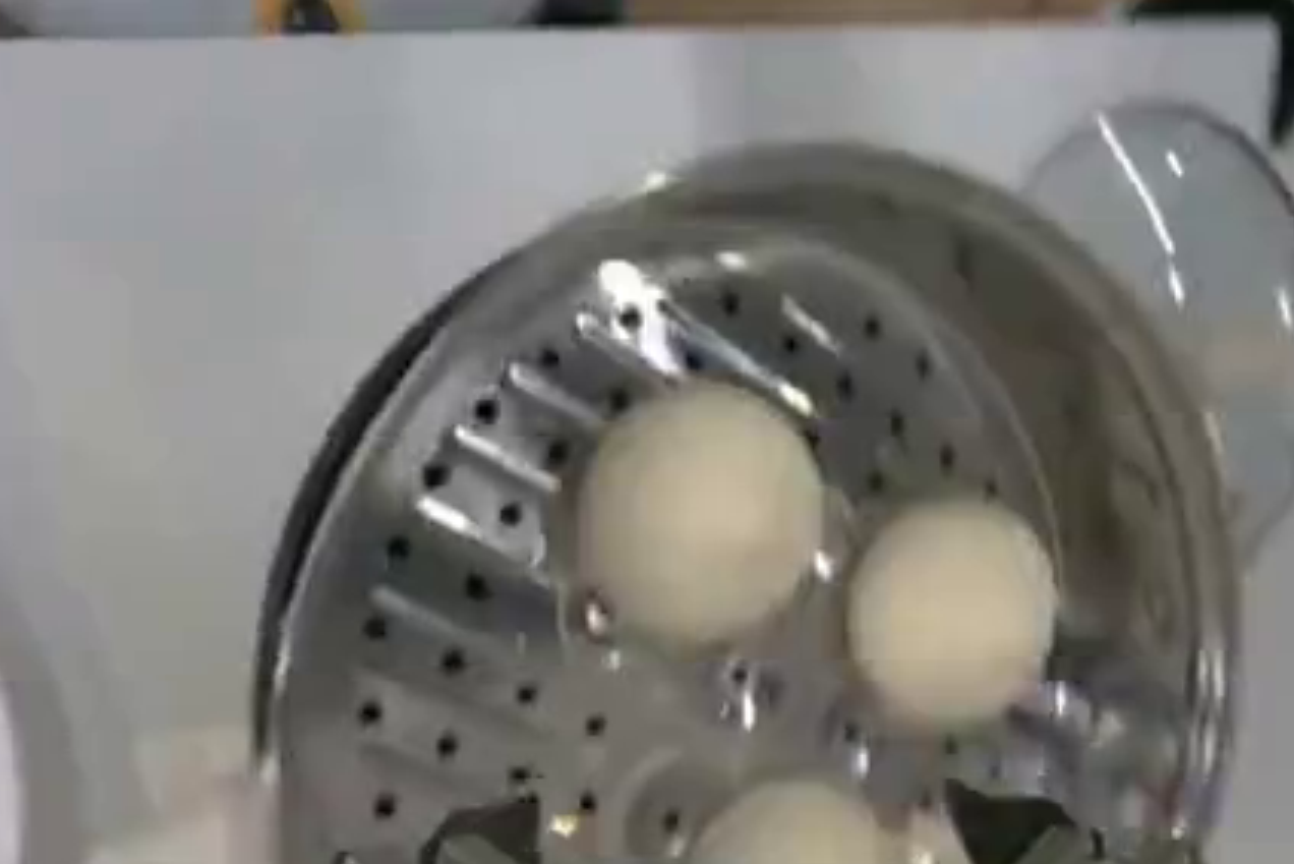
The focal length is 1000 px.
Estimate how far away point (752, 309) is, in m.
0.317
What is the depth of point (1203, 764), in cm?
32.7
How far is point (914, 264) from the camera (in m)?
0.320
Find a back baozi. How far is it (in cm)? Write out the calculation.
Pixel: (788, 847)
Endpoints: (700, 841), (904, 841)
Apparent size = 904 − 700 = 204 px
True size ≈ 6.9 cm
Distance = focal length × true size ÷ apparent size = 1000 × 6.9 ÷ 204 = 33.8 cm
